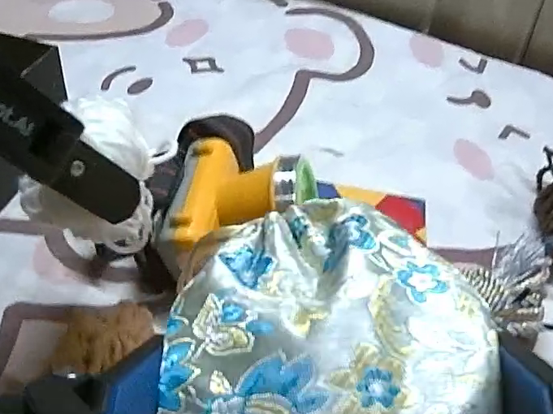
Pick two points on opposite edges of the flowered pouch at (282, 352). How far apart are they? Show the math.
Real span ≈ 7.2 cm
Edges: (162, 354), (498, 351)
Apparent span = √((498 - 162)² + (354 - 351)²) = 336 px
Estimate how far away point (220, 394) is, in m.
0.115
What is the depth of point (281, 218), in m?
0.147
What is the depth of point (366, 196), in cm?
35.8
